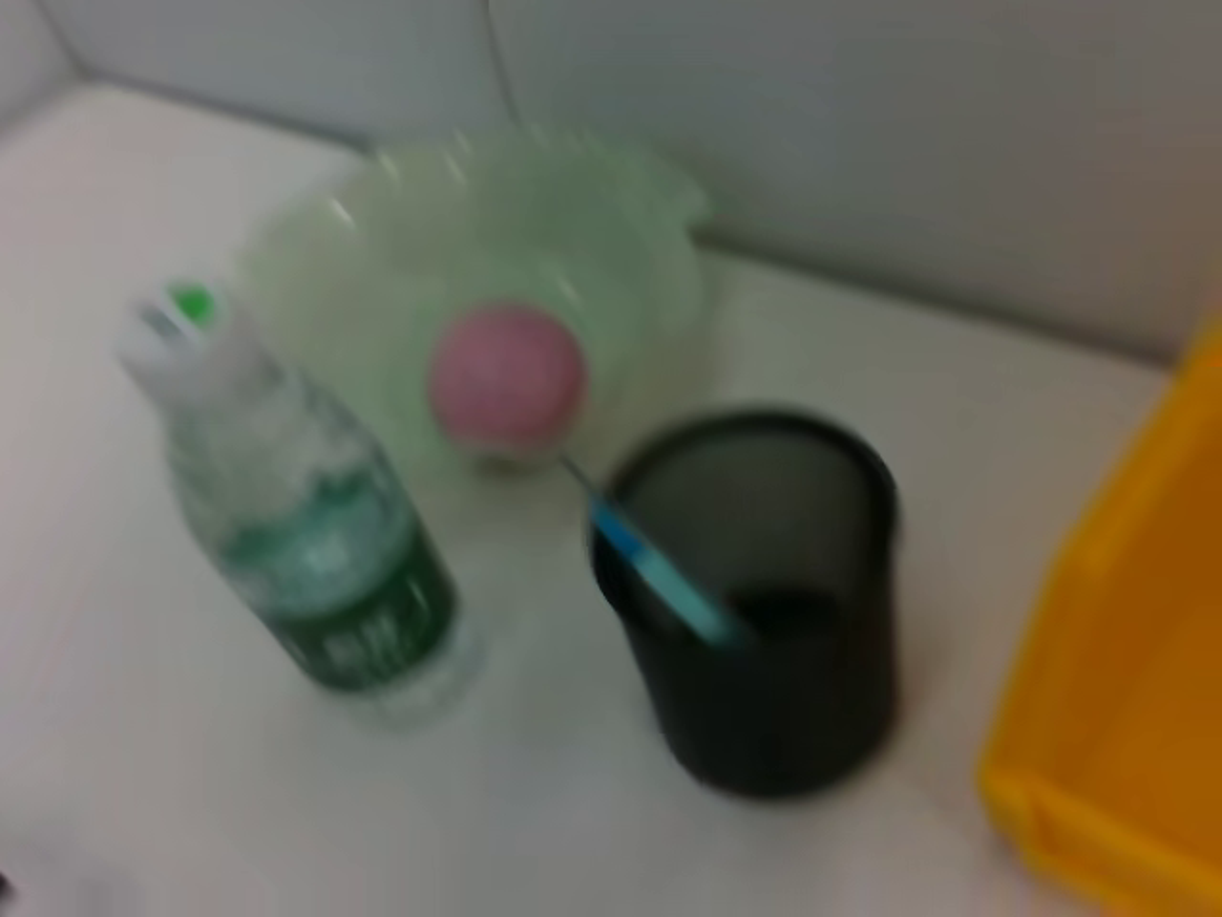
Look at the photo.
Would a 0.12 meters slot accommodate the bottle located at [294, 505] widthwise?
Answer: yes
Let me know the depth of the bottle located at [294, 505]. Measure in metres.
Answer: approx. 0.316 meters
